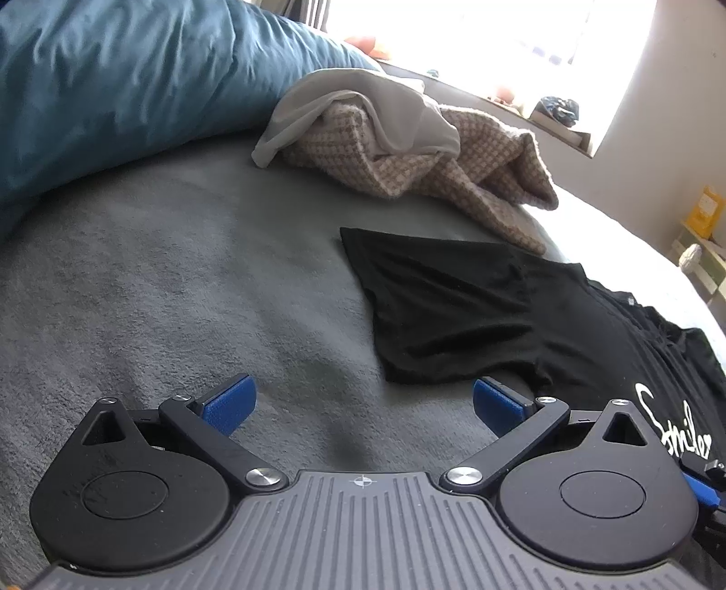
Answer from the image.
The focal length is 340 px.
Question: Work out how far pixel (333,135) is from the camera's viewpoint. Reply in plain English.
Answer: Roughly 30.8 cm from the viewpoint.

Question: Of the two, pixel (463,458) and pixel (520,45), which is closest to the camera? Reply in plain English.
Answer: Pixel (463,458) is the nearer one.

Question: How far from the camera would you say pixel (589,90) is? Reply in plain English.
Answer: Maybe 134.8 cm.

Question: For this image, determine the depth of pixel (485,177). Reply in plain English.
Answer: 44.2 cm.

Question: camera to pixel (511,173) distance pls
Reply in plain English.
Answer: Looks like 42.8 cm.

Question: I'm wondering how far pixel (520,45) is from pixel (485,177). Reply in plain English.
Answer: Around 195.8 cm, point to point.

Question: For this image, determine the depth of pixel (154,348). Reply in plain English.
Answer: It's 16.0 cm away.

